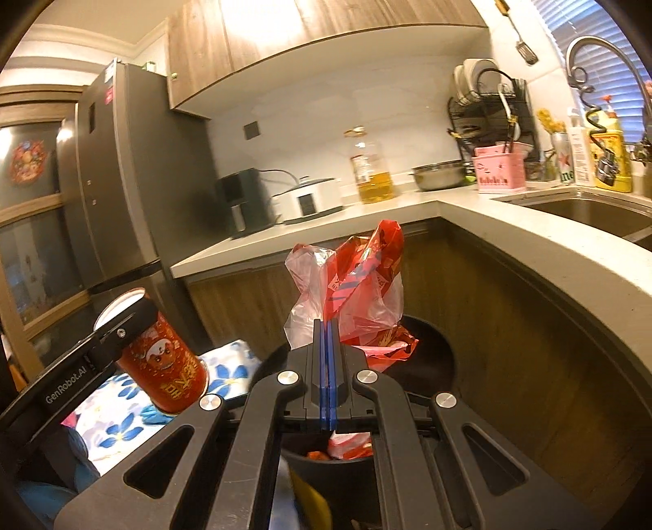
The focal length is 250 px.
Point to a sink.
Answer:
[591, 211]

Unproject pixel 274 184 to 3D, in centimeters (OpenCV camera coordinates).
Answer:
(-26.3, -43.0, 125.5)

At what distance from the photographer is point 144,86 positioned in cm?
68.6

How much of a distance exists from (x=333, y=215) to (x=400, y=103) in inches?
28.69

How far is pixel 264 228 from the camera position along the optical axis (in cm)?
112.6

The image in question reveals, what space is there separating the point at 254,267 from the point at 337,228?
0.31m

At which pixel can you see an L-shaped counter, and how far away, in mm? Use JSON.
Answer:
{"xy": [509, 244], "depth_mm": 277}

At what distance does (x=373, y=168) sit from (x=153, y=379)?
1020 mm

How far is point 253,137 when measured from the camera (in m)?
1.20

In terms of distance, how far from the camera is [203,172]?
1.15 metres

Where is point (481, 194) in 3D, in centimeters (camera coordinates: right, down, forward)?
(44.9, -20.7, 59.8)

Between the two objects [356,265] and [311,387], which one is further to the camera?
[356,265]

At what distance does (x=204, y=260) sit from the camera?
0.83 meters

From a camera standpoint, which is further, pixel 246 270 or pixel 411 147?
pixel 411 147

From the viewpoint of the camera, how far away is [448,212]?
55.5cm

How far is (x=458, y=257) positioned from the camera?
631mm

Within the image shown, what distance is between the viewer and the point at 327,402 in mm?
74

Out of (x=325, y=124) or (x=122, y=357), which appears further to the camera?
(x=325, y=124)

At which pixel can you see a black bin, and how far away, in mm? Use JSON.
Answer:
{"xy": [429, 329], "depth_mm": 267}

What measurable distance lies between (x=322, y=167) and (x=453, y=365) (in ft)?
3.82
